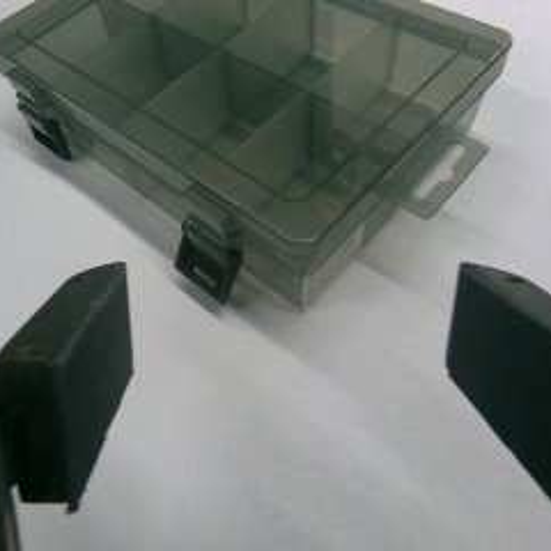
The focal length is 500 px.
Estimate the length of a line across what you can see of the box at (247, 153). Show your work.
Real span ~ 19.6 cm
Opposite edges: (56, 153), (485, 153)
Span in pixels = 485 - 56 = 429 px
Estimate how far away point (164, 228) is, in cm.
22.4
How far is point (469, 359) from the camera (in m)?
0.095
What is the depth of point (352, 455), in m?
0.167
